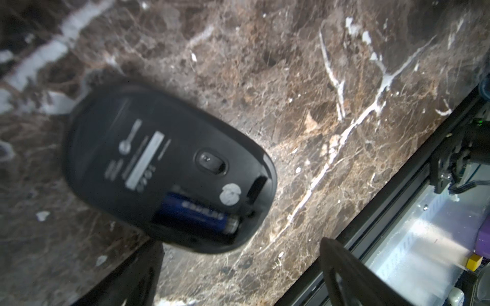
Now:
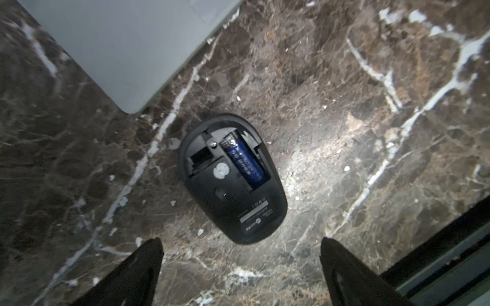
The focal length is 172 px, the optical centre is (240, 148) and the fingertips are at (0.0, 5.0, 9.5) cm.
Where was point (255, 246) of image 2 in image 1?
[190, 266]
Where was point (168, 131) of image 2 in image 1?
[44, 76]
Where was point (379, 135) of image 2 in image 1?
[326, 140]
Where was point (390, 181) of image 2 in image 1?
[326, 184]
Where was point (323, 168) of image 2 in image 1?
[278, 168]
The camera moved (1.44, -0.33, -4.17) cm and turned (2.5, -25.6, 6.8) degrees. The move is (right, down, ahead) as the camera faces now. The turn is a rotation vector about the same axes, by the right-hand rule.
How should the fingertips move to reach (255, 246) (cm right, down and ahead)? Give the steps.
In image 1: (190, 266)
Lens distortion: small
Corrected for the turn = (190, 266) rotated by (-2.5, 25.6, -6.8) degrees = (283, 277)
Shift in y = 277 − 246 = 31 px
Pixels from centre = 277 − 148 = 129 px
Depth = (focal length × move down − pixels from centre × move ahead) ÷ shift = (172 × (-0.33) − 129 × (-4.17)) ÷ 31 = (-56.76 − (-537.93)) ÷ 31 = 481.17 ÷ 31 = 15.5 cm
Right of the camera ≈ 1.4 cm
Down from the camera ≈ 8.3 cm
Offset = (right, down, depth) − fingertips = (1.4, 8.3, 15.5) − (0.0, 5.0, 9.5) = (1.4, 3.3, 6.0) cm
Between the fingers? no
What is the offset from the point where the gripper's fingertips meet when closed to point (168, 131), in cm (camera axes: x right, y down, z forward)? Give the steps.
In image 1: (44, 76)
Lens distortion: small
Corrected for the turn = (44, 76) rotated by (-2.5, 25.6, -6.8) degrees = (164, 117)
Shift in y = 117 − 131 = -14 px
Pixels from centre = 117 − 148 = -31 px
Depth = (focal length × move down − pixels from centre × move ahead) ÷ shift = (172 × (-0.33) − (-31) × (-4.17)) ÷ (-14) = (-56.76 − 129.27) ÷ (-14) = -186.03 ÷ (-14) = 13.3 cm
Right of the camera = (x − centre x) × depth ÷ focal length = (168 − 240) × 13.3 ÷ 172 = -5.6 cm
Down from the camera = (y − centre y) × depth ÷ focal length = (131 − 148) × 13.3 ÷ 172 = -1.3 cm
Offset = (right, down, depth) − fingertips = (-5.6, -1.3, 13.3) − (0.0, 5.0, 9.5) = (-5.6, -6.3, 3.8) cm
Between the fingers? no
